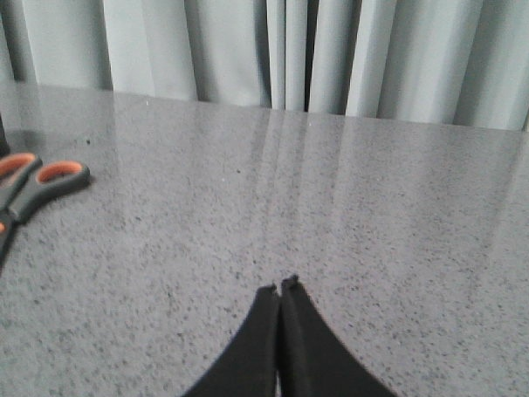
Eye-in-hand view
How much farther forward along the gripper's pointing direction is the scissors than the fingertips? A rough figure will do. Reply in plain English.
0.22 meters more.
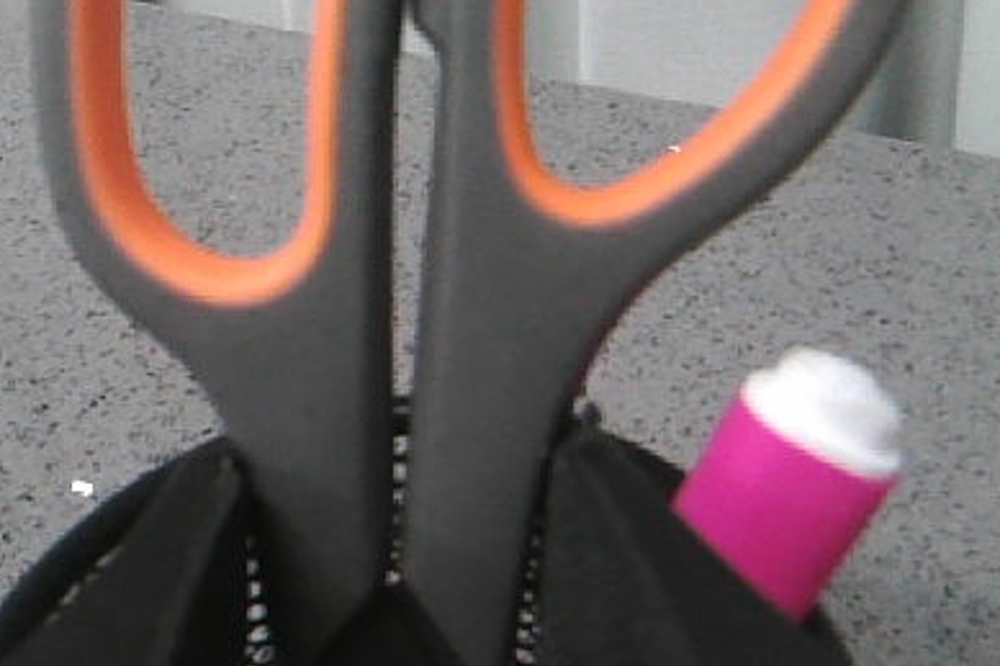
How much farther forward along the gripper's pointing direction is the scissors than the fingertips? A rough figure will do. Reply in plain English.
0.01 meters more.
